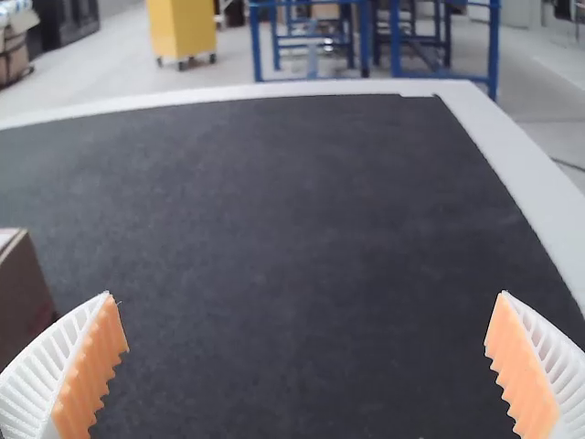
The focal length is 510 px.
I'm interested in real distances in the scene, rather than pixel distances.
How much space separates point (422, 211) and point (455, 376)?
24.6 centimetres

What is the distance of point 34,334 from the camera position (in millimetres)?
378

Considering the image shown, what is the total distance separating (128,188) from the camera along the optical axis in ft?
2.109

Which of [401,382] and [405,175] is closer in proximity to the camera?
[401,382]

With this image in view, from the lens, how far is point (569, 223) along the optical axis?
0.512m

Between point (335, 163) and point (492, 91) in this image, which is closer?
point (335, 163)

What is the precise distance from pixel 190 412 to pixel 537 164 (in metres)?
0.586

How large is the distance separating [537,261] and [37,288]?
0.475m

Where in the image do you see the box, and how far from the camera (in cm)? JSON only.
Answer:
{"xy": [20, 293], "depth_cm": 35.9}

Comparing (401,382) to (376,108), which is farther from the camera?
(376,108)

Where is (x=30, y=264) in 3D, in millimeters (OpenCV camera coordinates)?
(-232, 30, 376)

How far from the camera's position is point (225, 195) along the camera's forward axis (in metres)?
0.606

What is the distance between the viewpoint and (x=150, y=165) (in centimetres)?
70.5

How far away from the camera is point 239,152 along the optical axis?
2.379ft

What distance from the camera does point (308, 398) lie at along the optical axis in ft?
1.084

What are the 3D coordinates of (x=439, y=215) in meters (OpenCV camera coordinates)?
(0.154, -0.017, 0.540)

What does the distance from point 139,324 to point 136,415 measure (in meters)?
0.104

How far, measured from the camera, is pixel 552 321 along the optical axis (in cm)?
37.3
